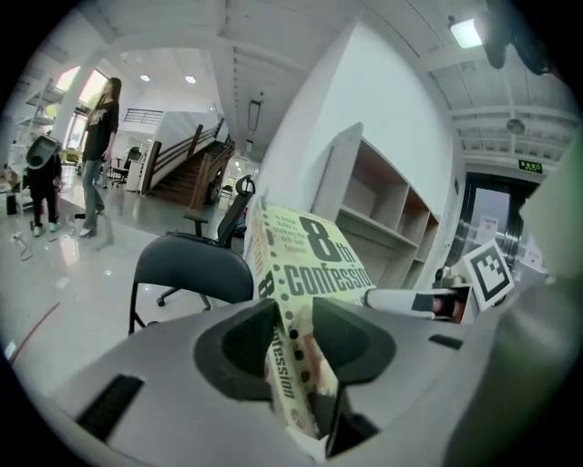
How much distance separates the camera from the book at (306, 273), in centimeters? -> 12.9
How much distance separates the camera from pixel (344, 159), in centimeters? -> 34.6
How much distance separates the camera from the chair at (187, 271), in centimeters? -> 37.5
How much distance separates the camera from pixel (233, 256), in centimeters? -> 44.9
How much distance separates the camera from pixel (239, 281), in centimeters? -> 43.2
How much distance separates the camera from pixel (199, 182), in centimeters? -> 255.1
